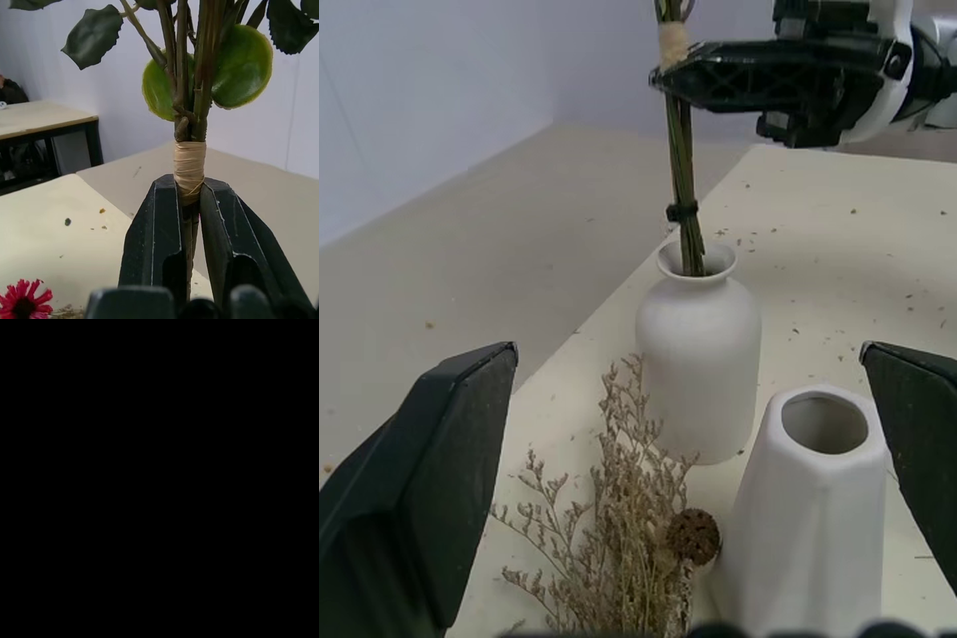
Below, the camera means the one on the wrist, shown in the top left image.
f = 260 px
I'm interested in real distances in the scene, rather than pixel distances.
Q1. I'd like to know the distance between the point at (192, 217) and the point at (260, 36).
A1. About 65 mm

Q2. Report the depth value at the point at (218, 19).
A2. About 81 mm

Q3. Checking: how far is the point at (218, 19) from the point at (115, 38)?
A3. About 37 mm

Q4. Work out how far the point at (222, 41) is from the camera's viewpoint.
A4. About 85 mm

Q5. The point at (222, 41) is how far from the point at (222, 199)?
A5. About 51 mm

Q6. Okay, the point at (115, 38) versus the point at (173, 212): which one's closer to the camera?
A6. The point at (173, 212)

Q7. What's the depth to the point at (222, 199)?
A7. About 76 mm

